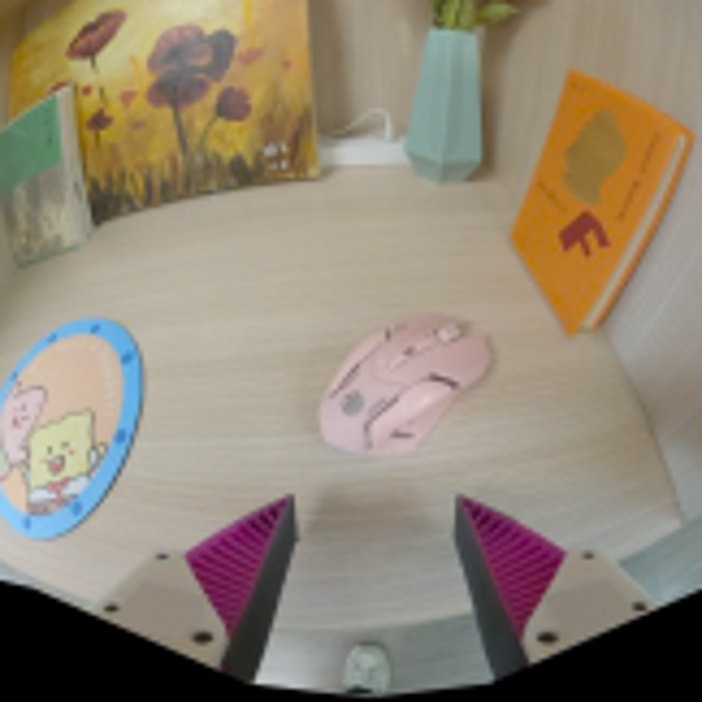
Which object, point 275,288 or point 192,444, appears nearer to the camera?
point 192,444

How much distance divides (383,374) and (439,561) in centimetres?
11.0

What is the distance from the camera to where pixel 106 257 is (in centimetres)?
38.0

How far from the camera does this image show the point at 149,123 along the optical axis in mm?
359

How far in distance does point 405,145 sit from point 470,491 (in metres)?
0.387

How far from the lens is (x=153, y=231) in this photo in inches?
15.81

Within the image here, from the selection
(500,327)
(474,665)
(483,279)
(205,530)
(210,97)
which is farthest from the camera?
(474,665)

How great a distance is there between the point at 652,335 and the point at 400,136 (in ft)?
1.365

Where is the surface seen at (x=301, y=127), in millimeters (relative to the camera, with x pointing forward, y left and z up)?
(387, 61, 261)

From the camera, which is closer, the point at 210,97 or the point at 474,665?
the point at 210,97

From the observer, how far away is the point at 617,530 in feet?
0.563

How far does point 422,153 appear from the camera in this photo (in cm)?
39.5

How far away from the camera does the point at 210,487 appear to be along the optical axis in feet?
0.693

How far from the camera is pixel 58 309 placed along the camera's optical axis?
13.00 inches

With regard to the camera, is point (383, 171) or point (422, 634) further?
point (422, 634)

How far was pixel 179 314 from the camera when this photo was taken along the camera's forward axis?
1.007ft

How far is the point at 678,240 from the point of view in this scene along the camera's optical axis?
6.64 inches

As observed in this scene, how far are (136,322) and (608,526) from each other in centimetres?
40.0

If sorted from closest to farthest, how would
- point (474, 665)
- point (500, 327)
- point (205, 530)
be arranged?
point (205, 530), point (500, 327), point (474, 665)

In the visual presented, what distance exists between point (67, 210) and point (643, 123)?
0.613 metres

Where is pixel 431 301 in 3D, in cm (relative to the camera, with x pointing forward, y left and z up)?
(30.1, -6.5, 4.1)

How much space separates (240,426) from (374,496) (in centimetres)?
9.7

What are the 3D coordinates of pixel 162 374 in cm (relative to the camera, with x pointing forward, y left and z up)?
(26.7, 14.5, -1.8)
